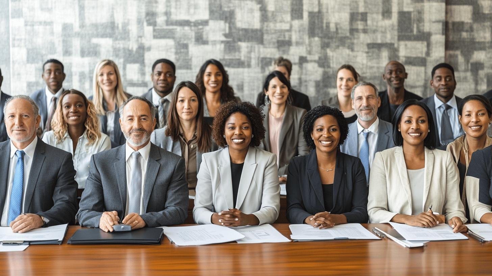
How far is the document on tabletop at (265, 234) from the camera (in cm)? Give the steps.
Opposite edges: (236, 241), (290, 240)
Actual span ≈ 29.3 cm
Apparent span = √((290 − 236)² + (241 − 240)²) = 54 px
Focal length ≈ 480 px
Depth = focal length × actual span ÷ apparent span = 480 × 29.3 ÷ 54 = 260.4 cm
